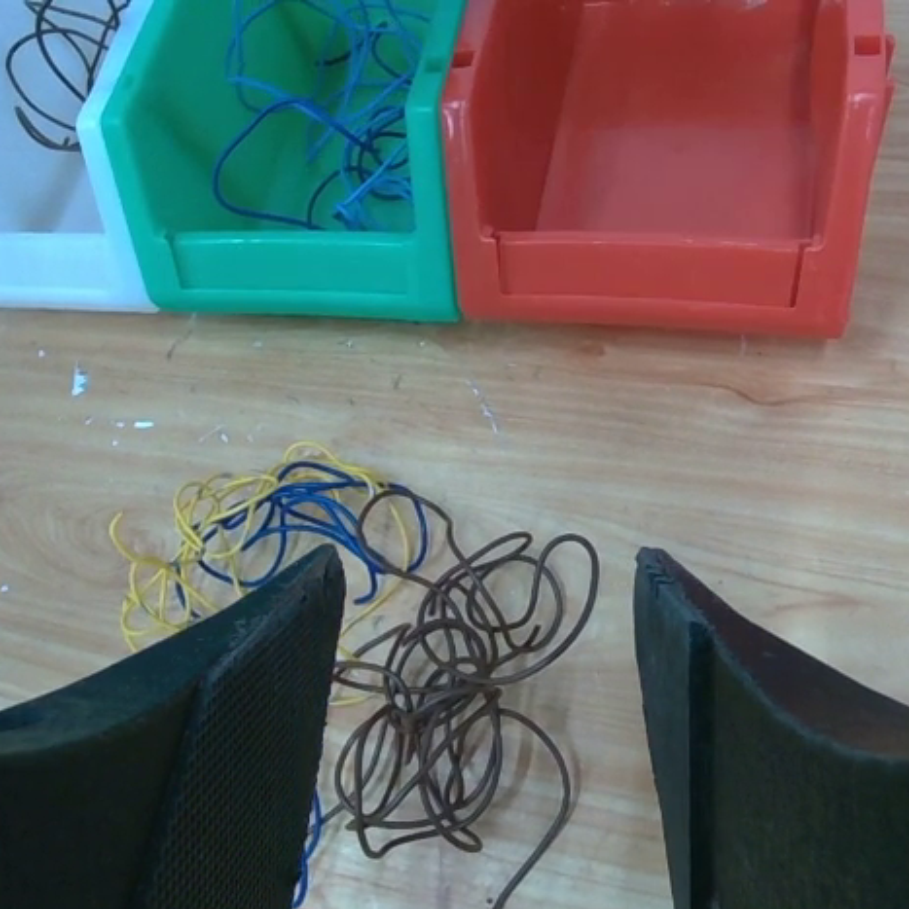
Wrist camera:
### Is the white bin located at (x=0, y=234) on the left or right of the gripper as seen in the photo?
Looks like left.

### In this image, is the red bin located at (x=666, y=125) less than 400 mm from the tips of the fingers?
Yep.

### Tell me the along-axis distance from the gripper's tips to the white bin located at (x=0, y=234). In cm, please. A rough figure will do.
Approx. 19 cm.

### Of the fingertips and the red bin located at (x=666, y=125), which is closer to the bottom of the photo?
The fingertips are closer to the bottom edge than the red bin located at (x=666, y=125).

